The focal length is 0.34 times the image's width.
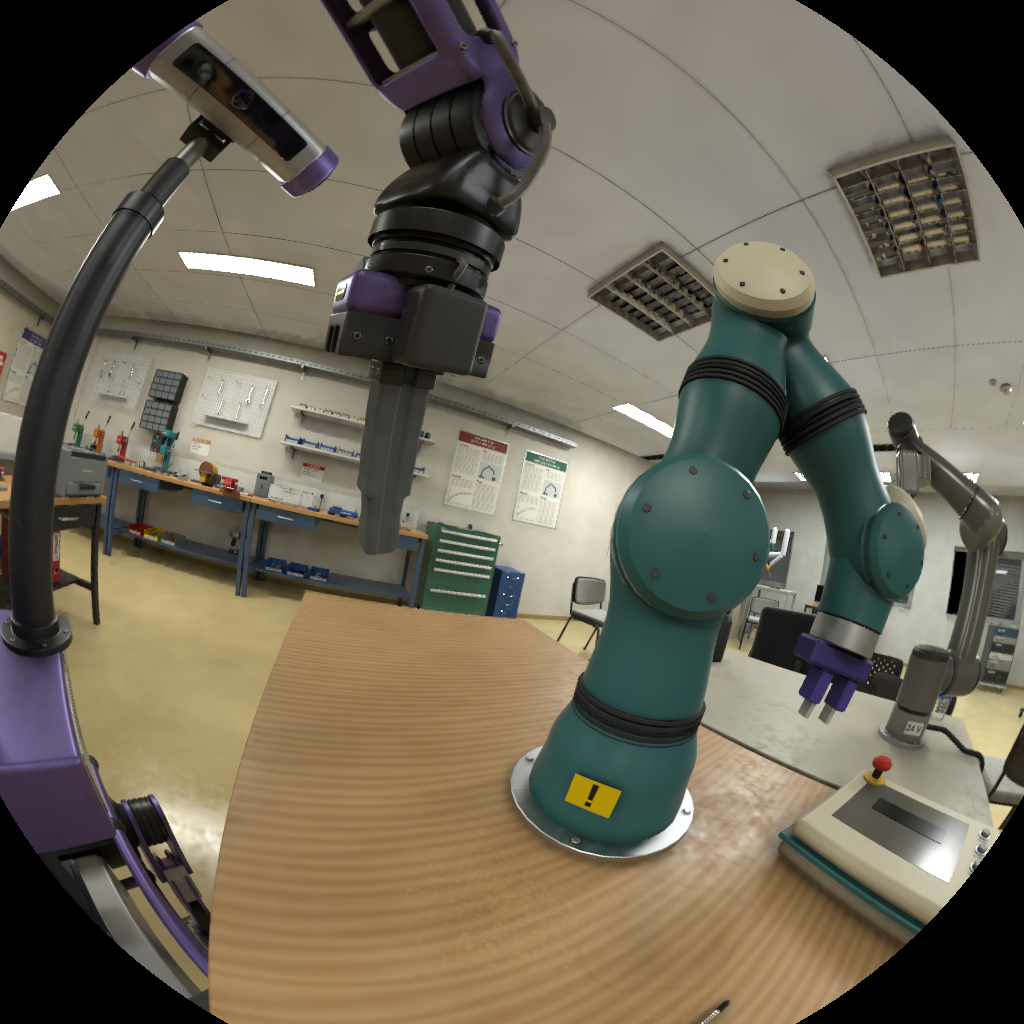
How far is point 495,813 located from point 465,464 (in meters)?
3.70

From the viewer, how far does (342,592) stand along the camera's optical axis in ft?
10.94

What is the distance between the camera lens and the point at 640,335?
206.6cm

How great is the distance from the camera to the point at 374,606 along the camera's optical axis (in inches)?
38.57

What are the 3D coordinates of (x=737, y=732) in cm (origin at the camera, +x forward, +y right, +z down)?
(50.2, 44.7, 43.7)

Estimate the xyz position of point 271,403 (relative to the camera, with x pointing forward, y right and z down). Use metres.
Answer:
(2.919, -2.467, -1.113)

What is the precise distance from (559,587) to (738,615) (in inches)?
121.50

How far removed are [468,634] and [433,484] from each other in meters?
2.95

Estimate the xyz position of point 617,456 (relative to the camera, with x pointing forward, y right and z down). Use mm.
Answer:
(4812, 1496, -787)

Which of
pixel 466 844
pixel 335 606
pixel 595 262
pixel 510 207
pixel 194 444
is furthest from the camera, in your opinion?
pixel 194 444

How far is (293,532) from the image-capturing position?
310.2 centimetres

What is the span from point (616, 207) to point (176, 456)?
4.20 meters

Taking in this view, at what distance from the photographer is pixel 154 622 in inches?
51.66

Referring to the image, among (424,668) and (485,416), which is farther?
(485,416)

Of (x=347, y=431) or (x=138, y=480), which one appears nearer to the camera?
(x=138, y=480)

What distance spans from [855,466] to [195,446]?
4.36 metres

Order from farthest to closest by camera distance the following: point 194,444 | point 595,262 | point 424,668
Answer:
point 194,444 → point 595,262 → point 424,668

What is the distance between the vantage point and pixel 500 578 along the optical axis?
12.047 feet

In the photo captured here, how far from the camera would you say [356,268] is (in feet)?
0.60

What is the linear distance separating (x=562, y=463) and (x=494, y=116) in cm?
438.3

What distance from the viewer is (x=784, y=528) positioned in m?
5.69

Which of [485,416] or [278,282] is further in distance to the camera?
[485,416]

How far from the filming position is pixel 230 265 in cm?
154.1
